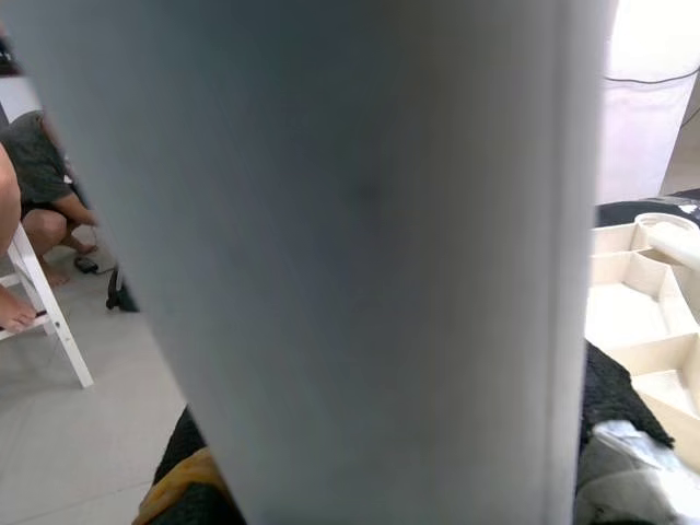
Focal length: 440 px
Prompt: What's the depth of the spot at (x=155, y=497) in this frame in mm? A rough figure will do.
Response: Approximately 63 mm

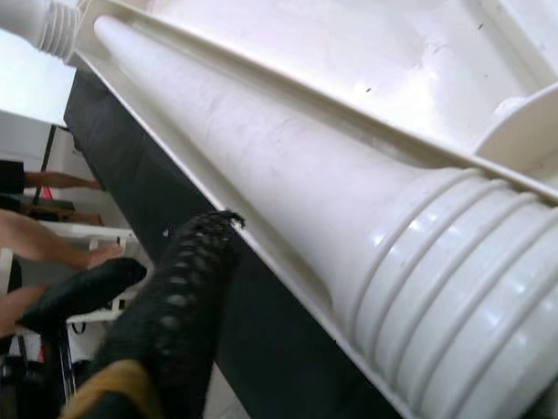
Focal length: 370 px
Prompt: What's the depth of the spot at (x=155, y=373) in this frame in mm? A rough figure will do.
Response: Approximately 61 mm

